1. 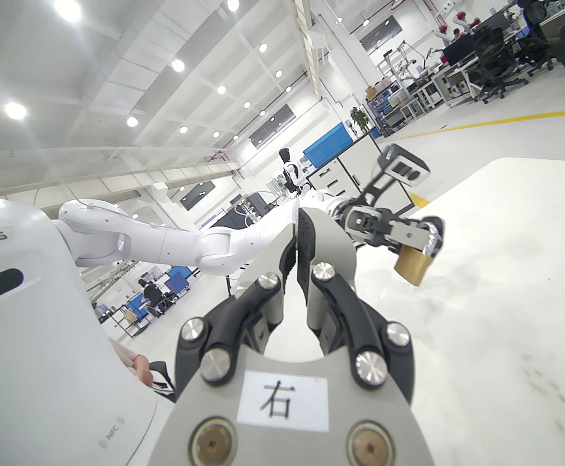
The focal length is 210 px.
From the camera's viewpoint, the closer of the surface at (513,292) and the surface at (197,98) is the surface at (513,292).
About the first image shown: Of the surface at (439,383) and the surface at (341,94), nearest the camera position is the surface at (439,383).
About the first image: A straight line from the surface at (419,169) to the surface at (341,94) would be 6732 mm long.
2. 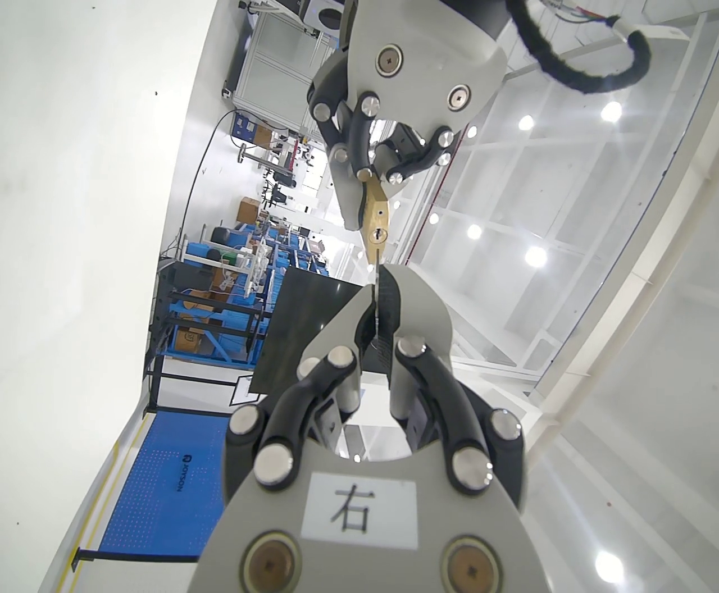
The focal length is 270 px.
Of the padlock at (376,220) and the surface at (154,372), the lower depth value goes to the padlock at (376,220).
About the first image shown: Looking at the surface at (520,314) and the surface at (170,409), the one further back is the surface at (170,409).
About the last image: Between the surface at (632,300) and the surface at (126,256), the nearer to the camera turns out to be the surface at (126,256).
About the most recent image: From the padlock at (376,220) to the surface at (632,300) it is 3565 mm.
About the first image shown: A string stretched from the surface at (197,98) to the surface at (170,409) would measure 5694 mm.
